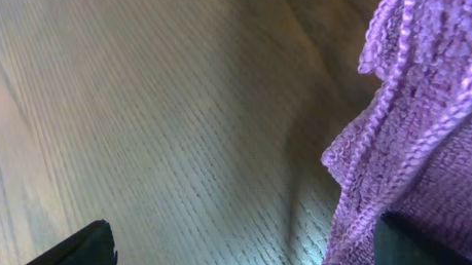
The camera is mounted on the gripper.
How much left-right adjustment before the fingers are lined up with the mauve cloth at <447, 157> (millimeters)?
right 58 millimeters
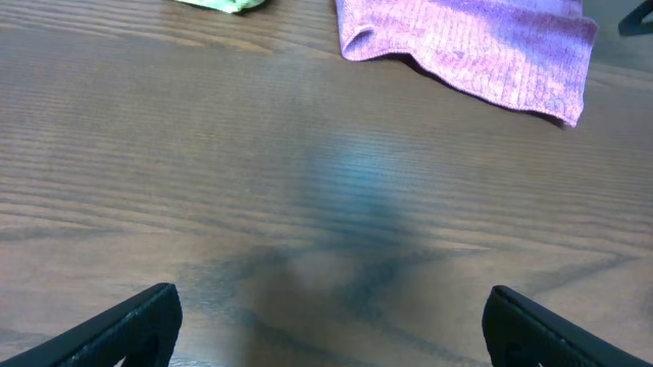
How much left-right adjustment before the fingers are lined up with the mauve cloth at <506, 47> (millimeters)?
right 177 millimeters
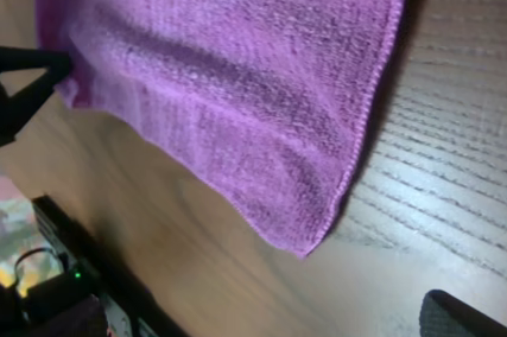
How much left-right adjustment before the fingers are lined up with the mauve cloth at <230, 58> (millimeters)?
left 14 millimeters
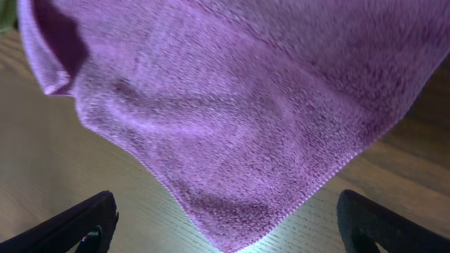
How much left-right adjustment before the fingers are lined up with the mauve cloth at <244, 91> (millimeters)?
right 15 millimeters
